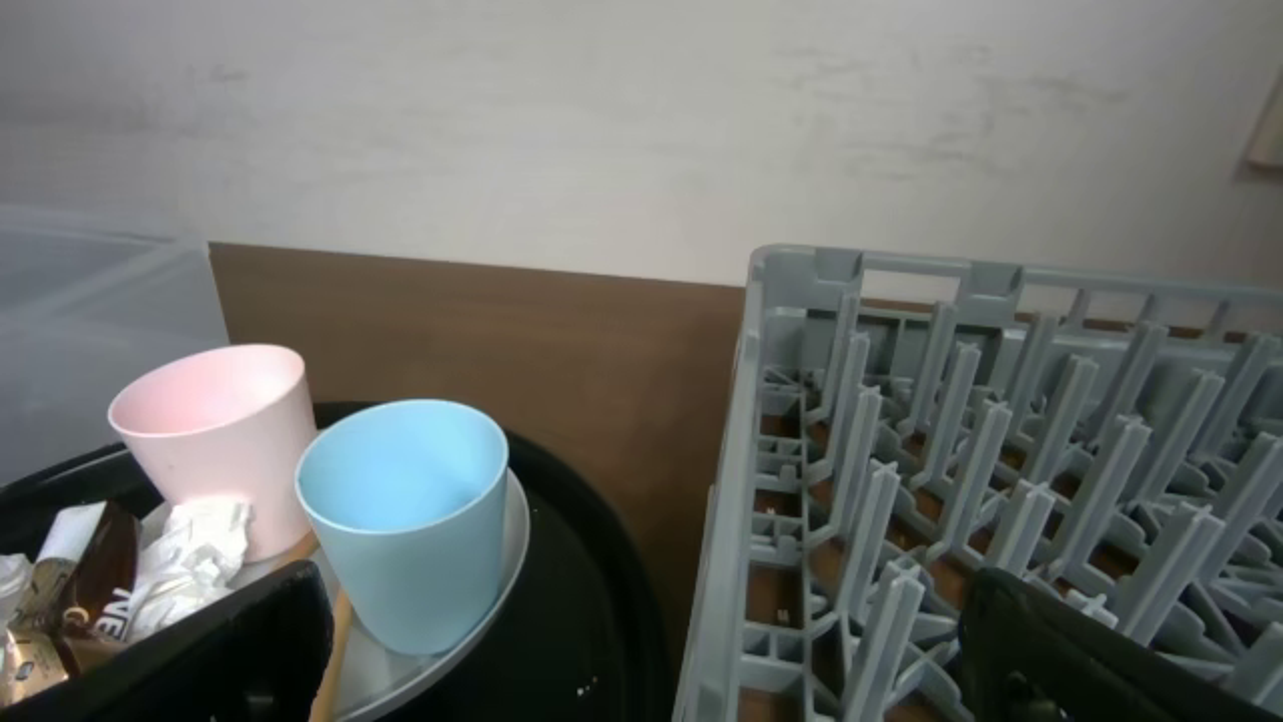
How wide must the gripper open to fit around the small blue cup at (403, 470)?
About 64 mm across.
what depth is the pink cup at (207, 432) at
About 258 mm from the camera.
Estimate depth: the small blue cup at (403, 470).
Approximately 278 mm.
